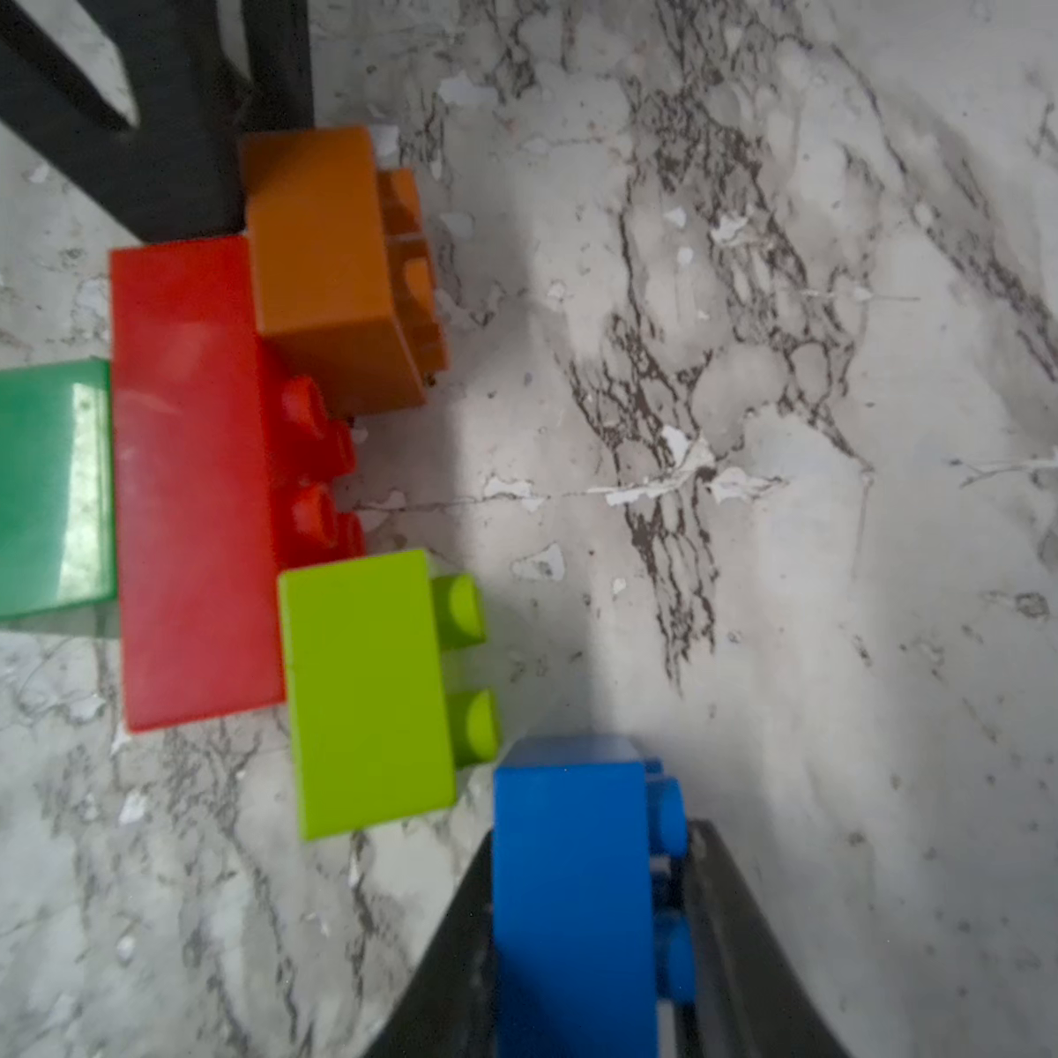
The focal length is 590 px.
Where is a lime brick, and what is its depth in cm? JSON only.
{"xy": [382, 736], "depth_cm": 7.4}
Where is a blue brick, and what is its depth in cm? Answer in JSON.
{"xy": [588, 813], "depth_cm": 8.0}
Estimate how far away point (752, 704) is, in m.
0.111
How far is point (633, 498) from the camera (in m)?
0.117
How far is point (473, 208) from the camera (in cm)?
12.7
